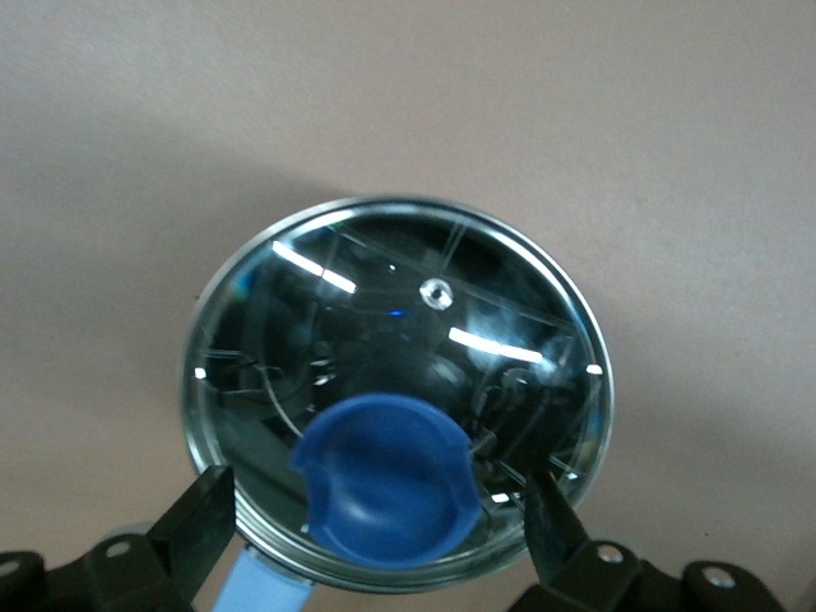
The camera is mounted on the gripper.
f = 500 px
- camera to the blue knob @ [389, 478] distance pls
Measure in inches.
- That's 6.0 inches.
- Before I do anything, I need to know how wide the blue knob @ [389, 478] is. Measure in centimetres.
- I'd say 5.2 centimetres.
